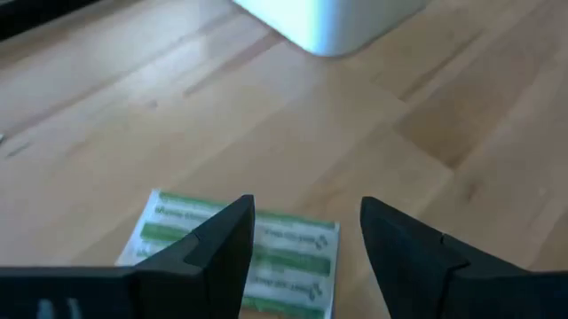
(1) How far do I shift left or right to line up with the green-and-white strip packet?
Solution: 0.8 centimeters left
(2) What's the distance to the green-and-white strip packet from the camera position?
Solution: about 11.5 centimeters
